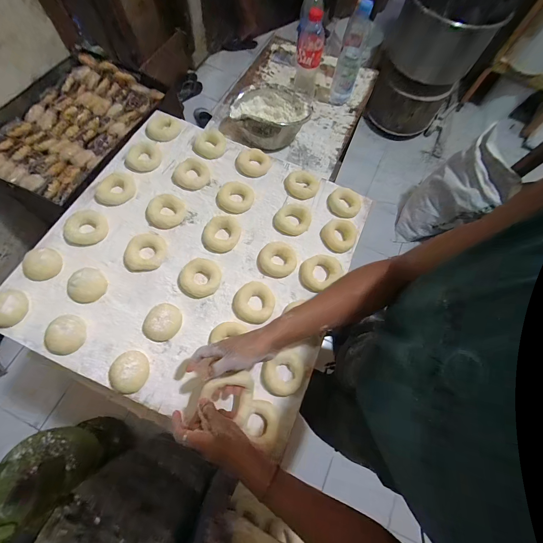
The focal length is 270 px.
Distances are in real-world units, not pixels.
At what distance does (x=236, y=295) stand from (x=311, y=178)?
1.087 ft

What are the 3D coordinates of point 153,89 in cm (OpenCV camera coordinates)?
(-48.9, -75.4, 110.5)

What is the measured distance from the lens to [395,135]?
1795mm

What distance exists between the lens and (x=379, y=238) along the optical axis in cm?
174.9

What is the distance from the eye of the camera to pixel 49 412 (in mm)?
1181

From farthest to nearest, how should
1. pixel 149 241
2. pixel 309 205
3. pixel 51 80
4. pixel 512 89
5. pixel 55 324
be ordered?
1. pixel 512 89
2. pixel 51 80
3. pixel 309 205
4. pixel 149 241
5. pixel 55 324

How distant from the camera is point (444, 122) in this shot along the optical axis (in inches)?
74.19

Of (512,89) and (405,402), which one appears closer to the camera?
(405,402)

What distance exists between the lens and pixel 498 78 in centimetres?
176.1

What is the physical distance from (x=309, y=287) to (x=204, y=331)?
8.55 inches

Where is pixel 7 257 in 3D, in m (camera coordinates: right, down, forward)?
(-1.231, -0.066, 1.247)

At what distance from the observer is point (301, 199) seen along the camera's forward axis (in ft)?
1.975

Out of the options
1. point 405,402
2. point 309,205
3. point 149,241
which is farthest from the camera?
point 309,205

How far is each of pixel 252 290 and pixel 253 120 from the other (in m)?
0.457

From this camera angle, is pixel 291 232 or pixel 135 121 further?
pixel 135 121

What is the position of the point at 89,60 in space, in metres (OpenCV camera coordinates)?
(-0.763, -0.880, 1.117)

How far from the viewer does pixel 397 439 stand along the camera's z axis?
1.090 feet

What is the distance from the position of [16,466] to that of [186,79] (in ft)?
7.022

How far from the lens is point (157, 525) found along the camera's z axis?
2.095 feet

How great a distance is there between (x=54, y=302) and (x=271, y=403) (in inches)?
16.63

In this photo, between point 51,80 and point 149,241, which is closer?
point 149,241

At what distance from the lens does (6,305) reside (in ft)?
1.498

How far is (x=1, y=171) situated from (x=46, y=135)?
20.6 centimetres
